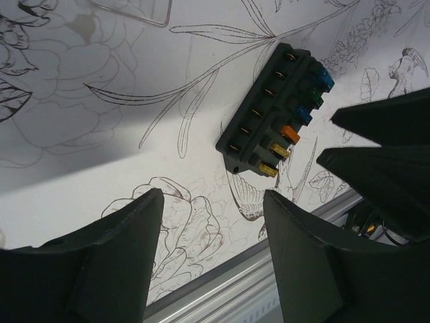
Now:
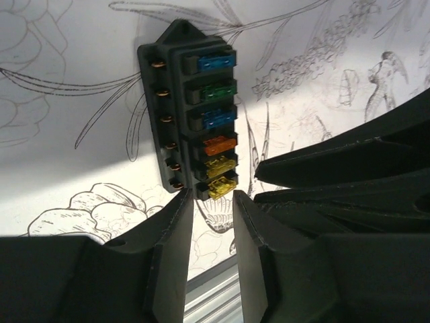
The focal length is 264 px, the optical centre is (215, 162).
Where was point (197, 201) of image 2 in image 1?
[233, 192]
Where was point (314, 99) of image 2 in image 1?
[337, 97]
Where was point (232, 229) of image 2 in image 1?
[261, 217]
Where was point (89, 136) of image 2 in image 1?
[150, 137]
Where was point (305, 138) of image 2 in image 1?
[327, 134]
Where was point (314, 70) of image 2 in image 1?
[337, 71]
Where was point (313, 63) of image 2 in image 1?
[336, 64]
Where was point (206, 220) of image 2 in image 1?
[239, 209]
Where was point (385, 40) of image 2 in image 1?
[406, 37]
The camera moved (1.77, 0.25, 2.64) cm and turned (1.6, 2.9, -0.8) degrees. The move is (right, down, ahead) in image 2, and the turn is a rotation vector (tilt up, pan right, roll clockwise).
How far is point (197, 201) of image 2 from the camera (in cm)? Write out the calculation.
Same point in image 1: (233, 192)
Lens distortion: small
With the camera's turn undone = (233, 192) rotated by (-1.6, -2.9, 0.8) degrees = (219, 200)
Parallax in x = 219 - 197 = 22 px
Pixels from centre = 219 - 215 = 4 px
Depth = (focal length * move right - pixels from centre * move ahead) / parallax = (264 * 1.77 - 4 * 2.64) / 22 = (467.28 - 10.56) / 22 = 456.72 / 22 = 20.8 cm
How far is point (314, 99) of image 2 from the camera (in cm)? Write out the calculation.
Same point in image 1: (337, 97)
Lens distortion: small
With the camera's turn undone = (337, 97) rotated by (-1.6, -2.9, 0.8) degrees = (321, 108)
Parallax in y = 108 - 99 = 9 px, too small to triangulate
Depth: about 24.9 cm
